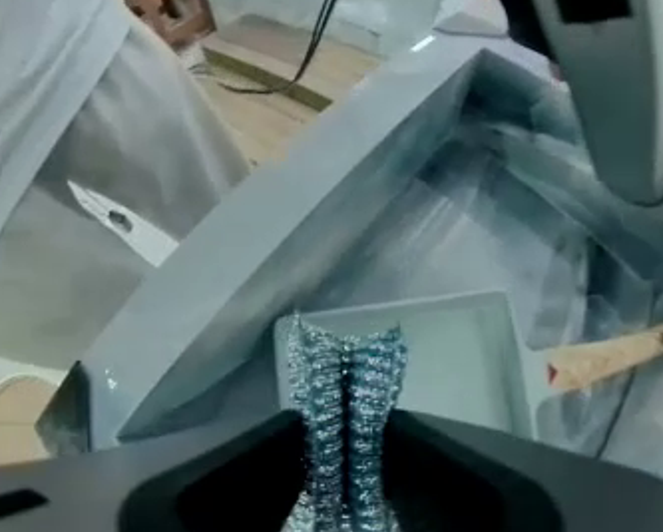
Query: the depth at the spot at pixel (369,507)? Roughly is fine.
Result: 0.09 m.
Query: what depth is the pan located at (456,355) at
Roughly is fine.
Result: 0.26 m.
Query: Give the depth of the sink located at (293,246) relative to the camera. Roughly is fine.
Result: 0.19 m.
